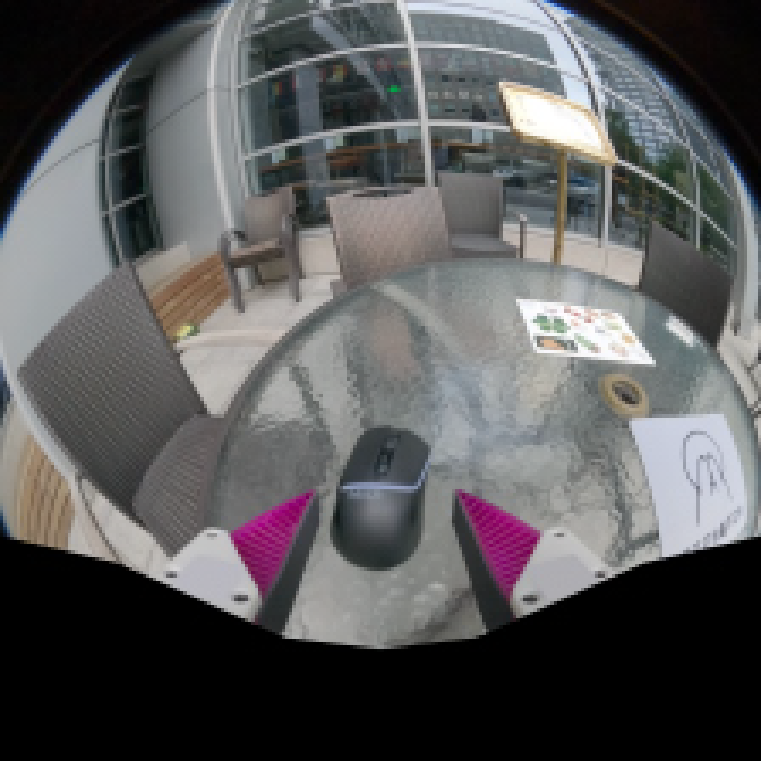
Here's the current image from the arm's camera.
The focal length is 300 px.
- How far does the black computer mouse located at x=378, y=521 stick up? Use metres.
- It's 0.038 meters tall.
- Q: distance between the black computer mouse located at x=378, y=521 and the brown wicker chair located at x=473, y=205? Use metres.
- Around 2.396 meters.
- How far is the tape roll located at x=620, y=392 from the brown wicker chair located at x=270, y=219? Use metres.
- approx 2.804 meters
